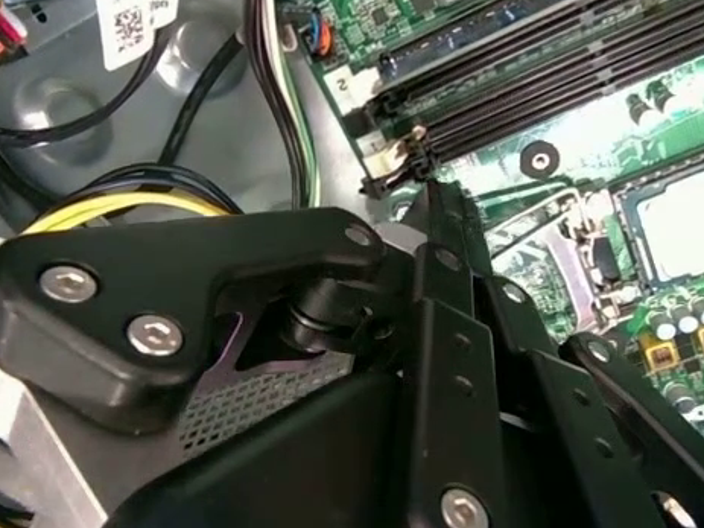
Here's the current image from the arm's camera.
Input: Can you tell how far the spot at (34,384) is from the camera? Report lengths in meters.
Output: ~0.072 meters
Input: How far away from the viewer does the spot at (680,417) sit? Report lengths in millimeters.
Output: ~108 millimeters
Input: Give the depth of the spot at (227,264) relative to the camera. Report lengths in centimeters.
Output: ~9.1 centimeters
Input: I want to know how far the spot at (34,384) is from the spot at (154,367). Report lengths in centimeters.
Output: ~1.5 centimeters
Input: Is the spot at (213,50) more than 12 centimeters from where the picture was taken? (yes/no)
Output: yes
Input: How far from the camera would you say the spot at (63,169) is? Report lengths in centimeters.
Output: ~20.6 centimeters
